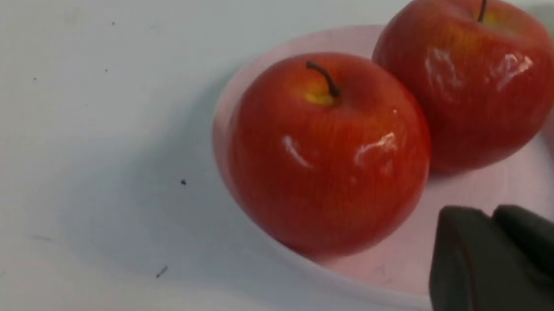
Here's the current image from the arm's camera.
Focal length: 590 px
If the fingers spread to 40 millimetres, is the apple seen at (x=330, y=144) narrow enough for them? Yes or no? No
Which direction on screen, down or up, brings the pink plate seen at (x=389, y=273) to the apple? Up
